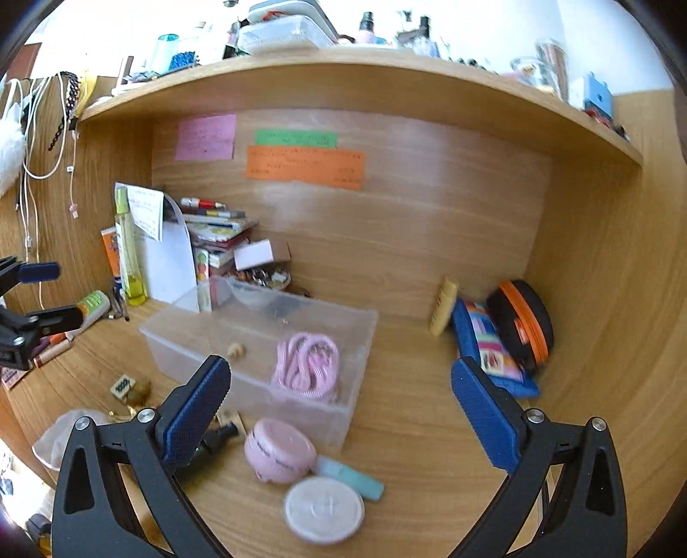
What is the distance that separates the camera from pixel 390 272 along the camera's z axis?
45.4cm

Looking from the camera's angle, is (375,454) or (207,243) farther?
(207,243)

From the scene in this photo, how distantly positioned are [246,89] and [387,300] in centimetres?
40.5

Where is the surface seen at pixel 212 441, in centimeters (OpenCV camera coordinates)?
(-11.6, 14.4, 19.4)

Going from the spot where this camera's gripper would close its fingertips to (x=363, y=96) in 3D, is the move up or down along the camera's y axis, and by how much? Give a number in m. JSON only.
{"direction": "up", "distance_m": 0.266}

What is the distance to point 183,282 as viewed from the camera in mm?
393

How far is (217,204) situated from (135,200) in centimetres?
15.6

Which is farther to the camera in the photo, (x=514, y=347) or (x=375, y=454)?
(x=514, y=347)

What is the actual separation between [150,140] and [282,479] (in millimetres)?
651

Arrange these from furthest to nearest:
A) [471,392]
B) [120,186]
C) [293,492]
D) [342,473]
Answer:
[120,186] → [342,473] → [293,492] → [471,392]

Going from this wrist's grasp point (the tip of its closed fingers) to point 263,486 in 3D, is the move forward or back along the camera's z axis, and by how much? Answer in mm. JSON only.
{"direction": "forward", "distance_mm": 56}

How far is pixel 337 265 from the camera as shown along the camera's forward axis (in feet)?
1.53

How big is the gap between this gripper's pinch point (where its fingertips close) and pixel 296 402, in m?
0.11

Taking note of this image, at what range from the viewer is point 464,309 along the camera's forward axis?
395mm

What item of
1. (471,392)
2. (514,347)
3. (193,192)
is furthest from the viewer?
(193,192)

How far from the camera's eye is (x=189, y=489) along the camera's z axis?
16.0 cm

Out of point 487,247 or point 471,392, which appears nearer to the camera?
point 471,392

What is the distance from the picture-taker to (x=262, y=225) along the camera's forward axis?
46.3 centimetres

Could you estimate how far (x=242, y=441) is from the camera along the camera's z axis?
0.736 ft

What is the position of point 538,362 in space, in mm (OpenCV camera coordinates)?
(265, 102, 268)

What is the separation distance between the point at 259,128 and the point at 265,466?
0.47 meters

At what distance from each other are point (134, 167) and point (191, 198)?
18.2 centimetres

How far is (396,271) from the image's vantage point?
45.1cm

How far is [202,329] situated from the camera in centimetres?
36.2

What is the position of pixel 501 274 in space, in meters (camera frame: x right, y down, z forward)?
(0.290, -0.020, 0.409)

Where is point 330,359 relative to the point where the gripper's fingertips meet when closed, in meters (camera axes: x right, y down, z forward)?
(-0.011, 0.055, 0.193)

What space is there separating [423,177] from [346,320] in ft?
0.82
